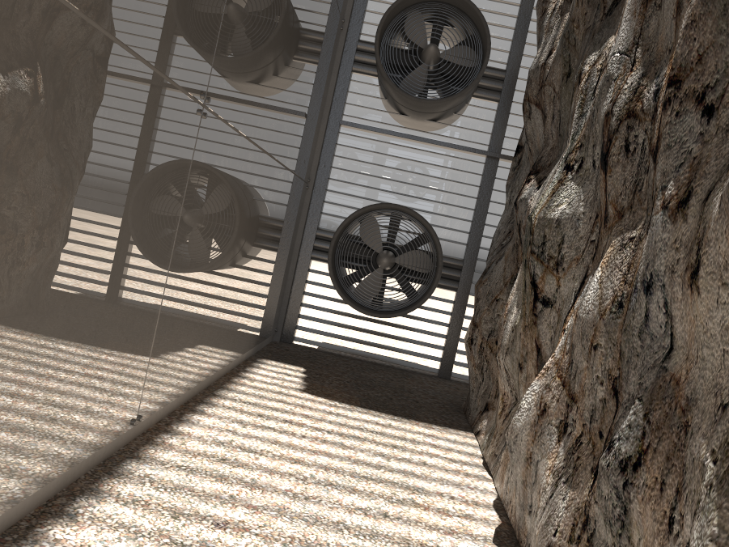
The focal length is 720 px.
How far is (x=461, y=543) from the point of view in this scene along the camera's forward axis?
15.7 feet

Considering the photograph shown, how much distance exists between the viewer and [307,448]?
6115 mm

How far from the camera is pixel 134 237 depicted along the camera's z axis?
4.42 meters

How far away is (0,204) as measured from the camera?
288cm

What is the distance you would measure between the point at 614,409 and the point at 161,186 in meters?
3.09

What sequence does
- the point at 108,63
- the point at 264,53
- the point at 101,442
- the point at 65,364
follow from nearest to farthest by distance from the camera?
the point at 108,63, the point at 65,364, the point at 101,442, the point at 264,53

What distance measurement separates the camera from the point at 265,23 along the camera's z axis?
21.0 ft

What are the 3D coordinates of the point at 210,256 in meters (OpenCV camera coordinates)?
(-1.35, -0.15, 6.32)

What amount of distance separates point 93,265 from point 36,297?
0.58 meters

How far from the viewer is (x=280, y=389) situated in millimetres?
8083

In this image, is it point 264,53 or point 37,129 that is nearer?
point 37,129

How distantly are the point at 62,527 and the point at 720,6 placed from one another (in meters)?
4.14

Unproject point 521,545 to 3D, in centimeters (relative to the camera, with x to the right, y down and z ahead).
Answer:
(106, 183, 487)

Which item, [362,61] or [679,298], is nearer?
[679,298]

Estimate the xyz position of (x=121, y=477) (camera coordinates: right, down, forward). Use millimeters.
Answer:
(-1563, 1310, 4646)

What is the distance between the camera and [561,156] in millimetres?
6227

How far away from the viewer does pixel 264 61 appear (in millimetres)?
6657

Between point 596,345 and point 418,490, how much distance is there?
2182mm

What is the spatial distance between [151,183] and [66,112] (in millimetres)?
1264

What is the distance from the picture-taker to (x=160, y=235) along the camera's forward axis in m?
4.89

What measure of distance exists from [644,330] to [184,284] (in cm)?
354

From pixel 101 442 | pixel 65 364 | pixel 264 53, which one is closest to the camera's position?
pixel 65 364
